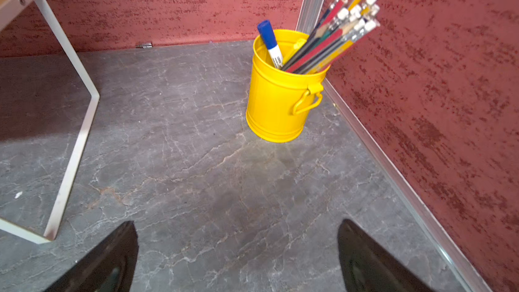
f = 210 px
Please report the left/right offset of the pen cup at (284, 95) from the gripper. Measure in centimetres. Roughly 5.6 cm to the right for the pen cup at (284, 95).
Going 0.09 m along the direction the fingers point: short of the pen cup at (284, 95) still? yep
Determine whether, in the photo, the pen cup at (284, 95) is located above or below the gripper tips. In the photo, the pen cup at (284, 95) is above the gripper tips.
